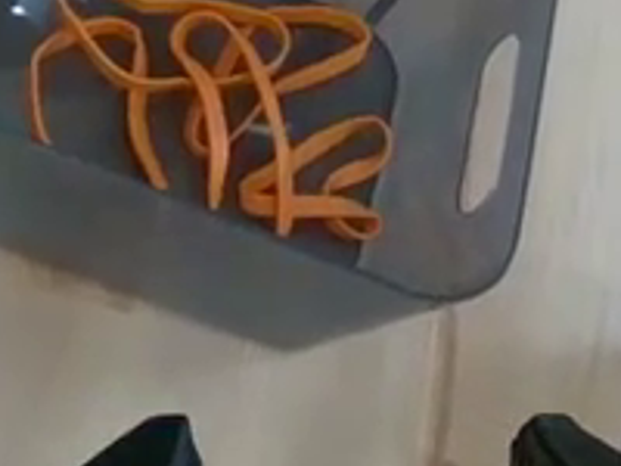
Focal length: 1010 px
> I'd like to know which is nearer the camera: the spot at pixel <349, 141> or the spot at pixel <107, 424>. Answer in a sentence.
Between the spot at pixel <349, 141> and the spot at pixel <107, 424>, the one that comes first in depth is the spot at pixel <107, 424>.
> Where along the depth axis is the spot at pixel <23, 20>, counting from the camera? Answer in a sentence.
From the viewpoint of this photo, the spot at pixel <23, 20> is 306 millimeters away.
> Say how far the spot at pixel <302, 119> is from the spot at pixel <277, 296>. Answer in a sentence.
The spot at pixel <277, 296> lies at a distance from the spot at pixel <302, 119> of about 88 millimeters.
